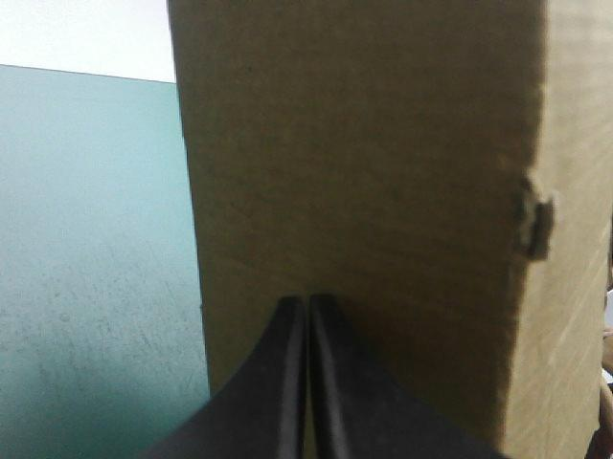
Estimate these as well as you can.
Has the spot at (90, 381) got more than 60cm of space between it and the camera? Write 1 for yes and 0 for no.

0

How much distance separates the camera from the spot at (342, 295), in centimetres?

Estimated at 11.9cm.

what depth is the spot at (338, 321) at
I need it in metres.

Its depth is about 0.100m.

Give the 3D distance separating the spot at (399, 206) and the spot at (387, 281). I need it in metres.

Best guess: 0.019m.

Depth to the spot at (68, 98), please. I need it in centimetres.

The camera is 63.8cm from the spot at (68, 98).

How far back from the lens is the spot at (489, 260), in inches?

Its depth is about 3.6in.

